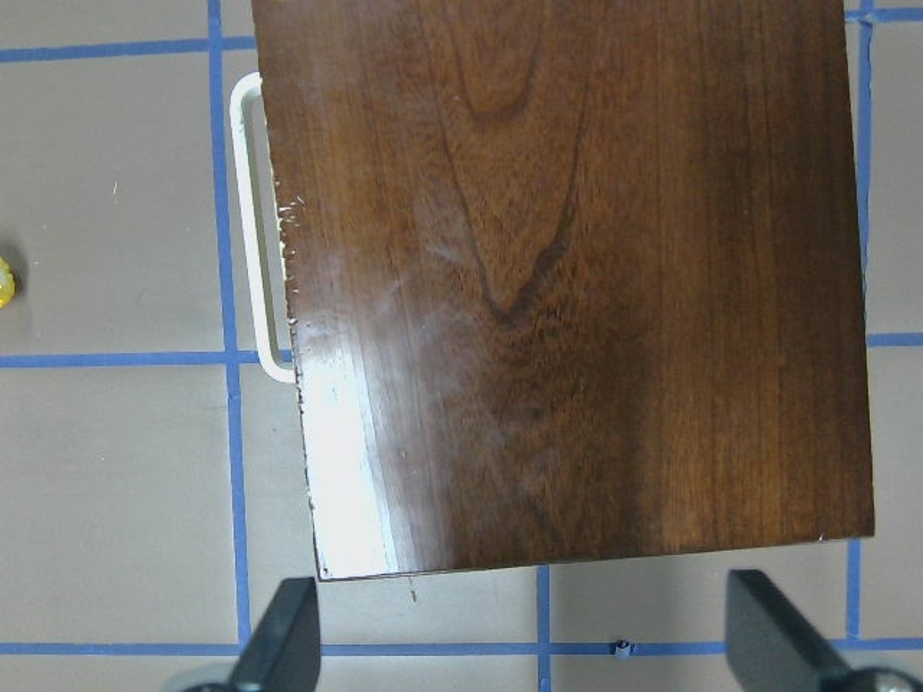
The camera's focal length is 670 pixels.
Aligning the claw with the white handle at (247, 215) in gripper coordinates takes 143 mm left and 109 mm up.
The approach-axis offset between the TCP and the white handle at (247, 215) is 246 mm.
